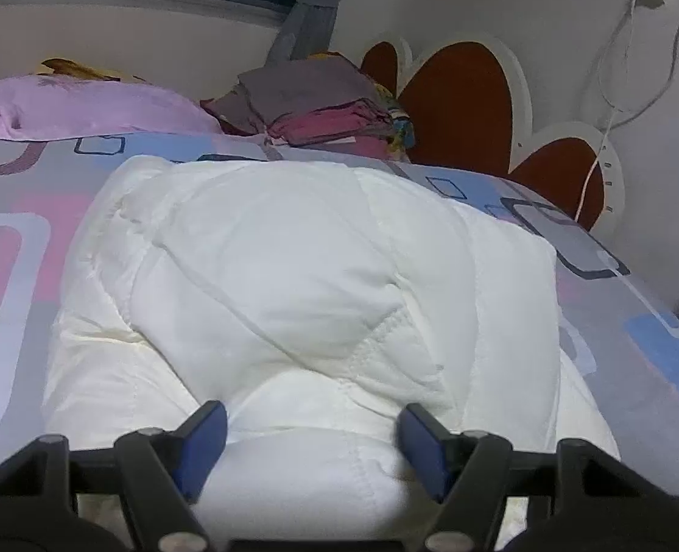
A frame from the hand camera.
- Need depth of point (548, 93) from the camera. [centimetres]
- 124.4 cm.
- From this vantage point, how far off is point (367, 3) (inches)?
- 71.7 in.
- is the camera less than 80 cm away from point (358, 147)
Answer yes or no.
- No.
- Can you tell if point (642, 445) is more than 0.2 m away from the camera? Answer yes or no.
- Yes.
